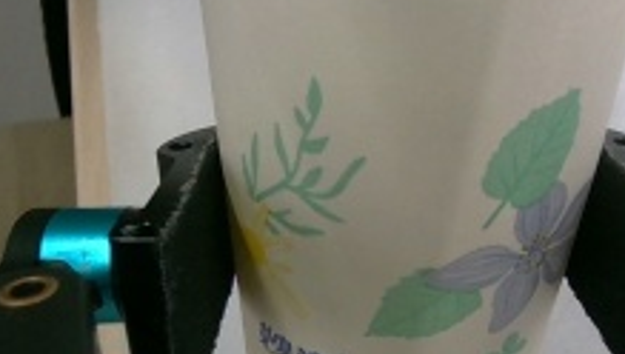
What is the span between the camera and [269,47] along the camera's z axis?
73 mm

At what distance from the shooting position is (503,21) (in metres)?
0.06

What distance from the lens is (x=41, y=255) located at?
0.246 ft

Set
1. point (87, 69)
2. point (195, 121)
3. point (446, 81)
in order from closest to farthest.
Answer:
point (446, 81)
point (195, 121)
point (87, 69)

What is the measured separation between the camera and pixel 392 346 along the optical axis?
86mm

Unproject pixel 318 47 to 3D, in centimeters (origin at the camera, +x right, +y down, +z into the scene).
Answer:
(0.1, -1.4, 6.9)

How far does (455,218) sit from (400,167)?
0.40 inches

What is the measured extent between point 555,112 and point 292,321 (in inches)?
1.83

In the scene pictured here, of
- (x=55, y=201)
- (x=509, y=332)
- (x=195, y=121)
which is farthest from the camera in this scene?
(x=55, y=201)

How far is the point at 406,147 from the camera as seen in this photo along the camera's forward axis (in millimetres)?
72

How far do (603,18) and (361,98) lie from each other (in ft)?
0.09

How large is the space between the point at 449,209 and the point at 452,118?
0.040ft

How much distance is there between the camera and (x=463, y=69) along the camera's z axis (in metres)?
0.07

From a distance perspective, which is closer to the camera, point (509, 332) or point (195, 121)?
point (509, 332)

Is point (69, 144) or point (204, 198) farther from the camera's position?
point (69, 144)

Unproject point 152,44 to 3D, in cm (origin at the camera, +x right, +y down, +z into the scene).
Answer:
(-6.3, -5.3, 25.5)

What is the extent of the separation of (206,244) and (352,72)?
34 mm

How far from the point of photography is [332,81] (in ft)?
0.23

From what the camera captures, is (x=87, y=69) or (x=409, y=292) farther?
(x=87, y=69)

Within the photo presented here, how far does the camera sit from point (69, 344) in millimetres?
61

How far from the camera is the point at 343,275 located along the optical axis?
82mm

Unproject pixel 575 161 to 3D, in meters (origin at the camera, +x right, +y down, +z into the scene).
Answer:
(0.034, -0.002, 0.079)

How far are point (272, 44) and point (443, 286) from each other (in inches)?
1.50
